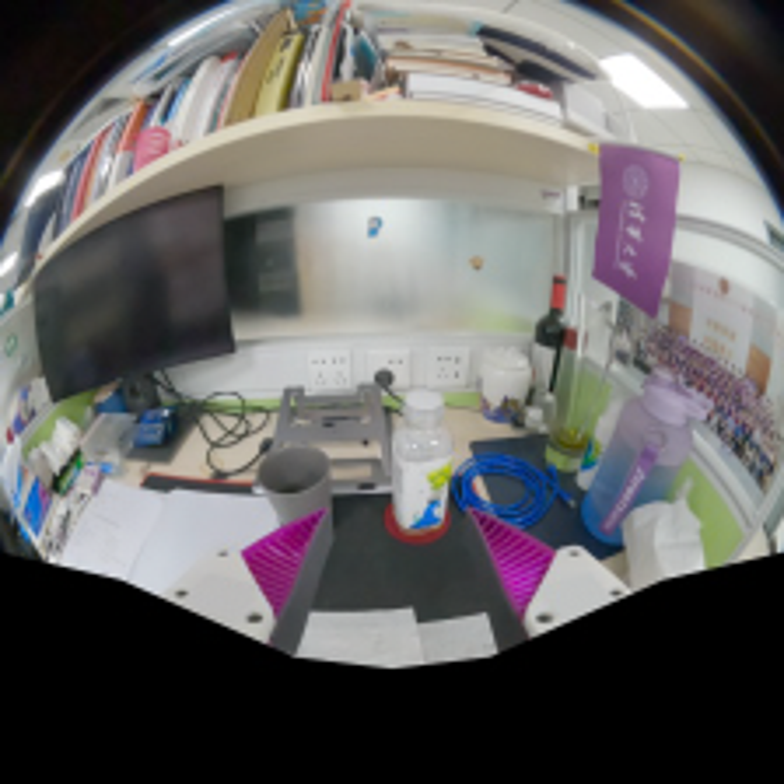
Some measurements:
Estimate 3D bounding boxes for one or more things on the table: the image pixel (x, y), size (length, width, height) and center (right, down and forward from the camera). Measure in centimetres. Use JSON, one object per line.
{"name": "gray cup", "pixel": [295, 484], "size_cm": [8.5, 8.2, 10.4], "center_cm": [-11.1, 13.1, 34.0]}

